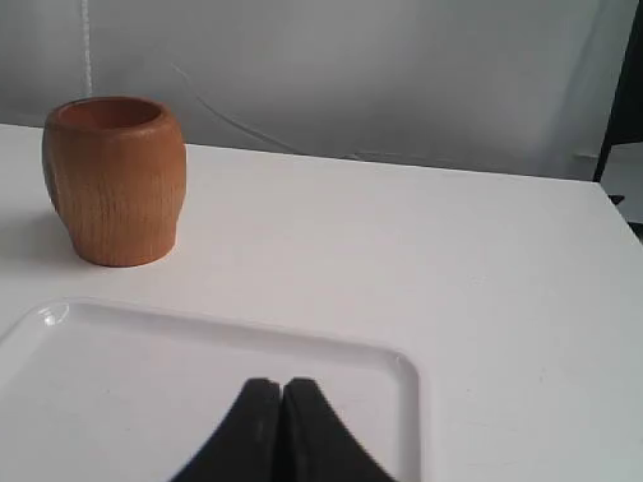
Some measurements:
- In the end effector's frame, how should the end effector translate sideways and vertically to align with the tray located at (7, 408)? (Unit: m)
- 0.151 m left and 0.122 m down
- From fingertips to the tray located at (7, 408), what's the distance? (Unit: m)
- 0.290 m
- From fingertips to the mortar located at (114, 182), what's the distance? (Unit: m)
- 0.352 m
